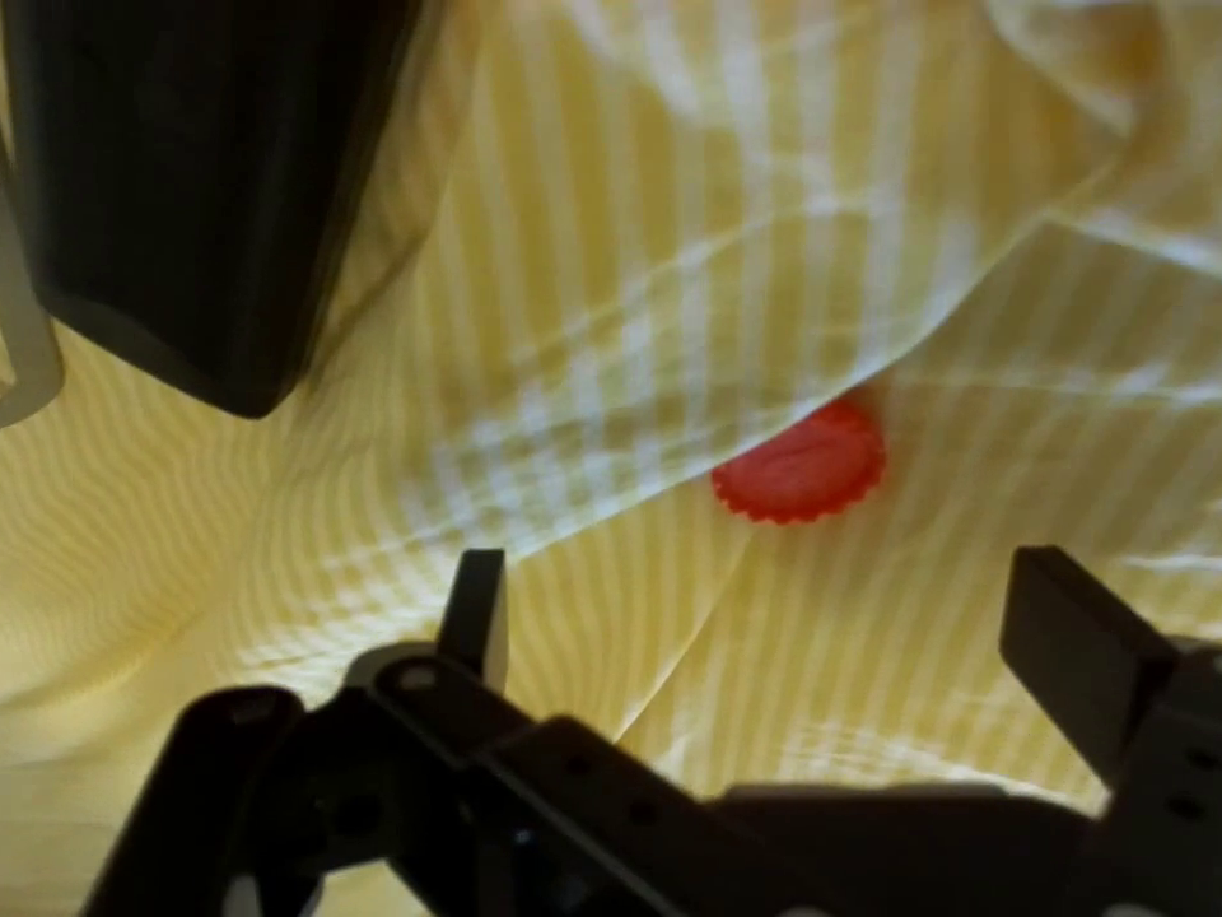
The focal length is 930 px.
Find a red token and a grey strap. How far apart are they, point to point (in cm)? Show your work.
Red token: at (803, 468), depth ≈ 17.3 cm
Grey strap: at (14, 333), depth ≈ 21.4 cm
Offset across the image ≈ 17.4 cm
Depth offset = 21.4 - 17.3 = 4.1 cm
Distance = sqrt(offset across the image^2 + depth offset^2) = sqrt(17.4^2 + 4.1^2) = 17.9 cm
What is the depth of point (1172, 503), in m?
0.16
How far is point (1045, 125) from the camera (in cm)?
9.5
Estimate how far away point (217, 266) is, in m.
0.15
